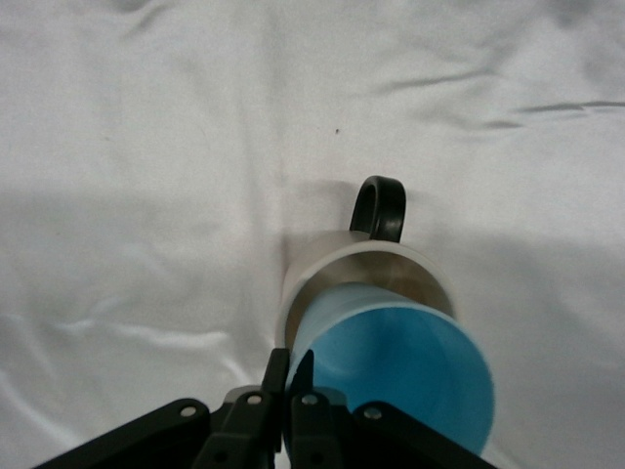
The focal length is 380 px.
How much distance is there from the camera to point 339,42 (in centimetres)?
24.5

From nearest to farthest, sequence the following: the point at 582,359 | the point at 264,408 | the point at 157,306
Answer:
the point at 264,408 → the point at 157,306 → the point at 582,359

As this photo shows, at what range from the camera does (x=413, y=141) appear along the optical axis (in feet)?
0.847

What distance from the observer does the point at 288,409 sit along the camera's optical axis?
0.129 meters

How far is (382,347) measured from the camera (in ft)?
0.672

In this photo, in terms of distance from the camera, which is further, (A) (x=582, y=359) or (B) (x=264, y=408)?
(A) (x=582, y=359)

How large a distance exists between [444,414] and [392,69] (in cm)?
20.8

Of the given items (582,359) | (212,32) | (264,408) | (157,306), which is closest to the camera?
(264,408)

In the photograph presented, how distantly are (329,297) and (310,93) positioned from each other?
0.141 m

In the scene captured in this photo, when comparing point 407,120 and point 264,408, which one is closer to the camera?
point 264,408

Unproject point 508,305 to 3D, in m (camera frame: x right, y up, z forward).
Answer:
(0.143, -0.049, 0.280)

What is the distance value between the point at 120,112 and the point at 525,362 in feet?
1.110

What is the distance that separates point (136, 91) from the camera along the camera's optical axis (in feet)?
0.790

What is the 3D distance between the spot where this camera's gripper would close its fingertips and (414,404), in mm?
59

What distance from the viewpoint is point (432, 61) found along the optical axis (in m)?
0.252

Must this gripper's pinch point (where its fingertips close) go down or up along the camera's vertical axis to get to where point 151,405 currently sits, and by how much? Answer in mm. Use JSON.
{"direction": "down", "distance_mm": 58}

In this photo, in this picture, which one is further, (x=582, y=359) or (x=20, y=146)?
(x=582, y=359)

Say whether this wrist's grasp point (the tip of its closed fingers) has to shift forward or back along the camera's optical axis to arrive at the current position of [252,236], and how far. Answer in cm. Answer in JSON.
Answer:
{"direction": "forward", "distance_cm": 9.5}

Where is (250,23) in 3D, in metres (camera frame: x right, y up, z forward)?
(-0.041, 0.137, 0.239)

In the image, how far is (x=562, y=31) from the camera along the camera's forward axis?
0.255 metres

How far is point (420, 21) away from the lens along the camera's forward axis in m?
0.247

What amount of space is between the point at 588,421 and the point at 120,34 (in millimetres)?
438

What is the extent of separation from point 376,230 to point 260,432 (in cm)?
11.9

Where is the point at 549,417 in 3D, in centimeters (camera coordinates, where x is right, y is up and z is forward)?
(18.3, -14.0, 29.3)

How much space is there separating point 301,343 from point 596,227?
0.831ft

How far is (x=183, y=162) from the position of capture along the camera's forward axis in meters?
0.249

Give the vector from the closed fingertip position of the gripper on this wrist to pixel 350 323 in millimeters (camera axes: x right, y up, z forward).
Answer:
(29, 16, 42)
